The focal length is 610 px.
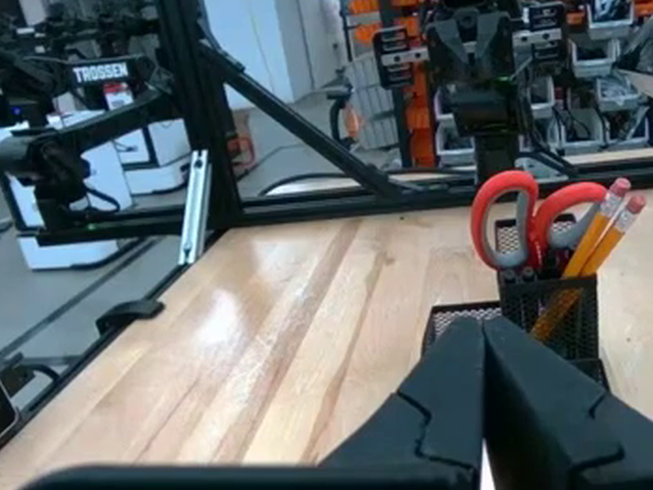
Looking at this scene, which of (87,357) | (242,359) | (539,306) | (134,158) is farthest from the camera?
(134,158)

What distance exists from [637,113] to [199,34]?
1.810 m

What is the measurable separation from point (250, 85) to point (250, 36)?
4.244 m

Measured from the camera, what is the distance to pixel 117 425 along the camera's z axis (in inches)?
17.70

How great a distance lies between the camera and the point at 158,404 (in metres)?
0.463

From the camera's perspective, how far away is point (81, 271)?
11.009 feet

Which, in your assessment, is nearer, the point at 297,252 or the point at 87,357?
the point at 87,357

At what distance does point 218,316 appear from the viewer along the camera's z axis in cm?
57.6

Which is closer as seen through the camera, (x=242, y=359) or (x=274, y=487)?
(x=274, y=487)

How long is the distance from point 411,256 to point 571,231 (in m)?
0.319

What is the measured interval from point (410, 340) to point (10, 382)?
0.957 feet

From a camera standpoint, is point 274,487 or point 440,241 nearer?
point 274,487

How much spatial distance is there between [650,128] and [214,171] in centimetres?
184.8

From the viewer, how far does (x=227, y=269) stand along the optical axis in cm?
68.1

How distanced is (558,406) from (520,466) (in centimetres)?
1.3

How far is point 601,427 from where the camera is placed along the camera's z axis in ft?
0.202

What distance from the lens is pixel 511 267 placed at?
328 millimetres

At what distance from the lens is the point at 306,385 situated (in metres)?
0.444

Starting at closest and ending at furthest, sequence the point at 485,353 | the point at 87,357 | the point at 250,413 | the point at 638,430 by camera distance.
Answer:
the point at 638,430 < the point at 485,353 < the point at 250,413 < the point at 87,357

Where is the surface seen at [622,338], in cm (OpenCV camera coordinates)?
(20.9, 6.7, 40.8)

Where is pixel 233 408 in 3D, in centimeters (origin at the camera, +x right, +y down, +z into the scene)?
(-6.2, 11.3, 43.7)

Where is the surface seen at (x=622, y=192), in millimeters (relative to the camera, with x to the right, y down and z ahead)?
(136, -24, 264)

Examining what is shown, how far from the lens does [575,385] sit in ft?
0.235
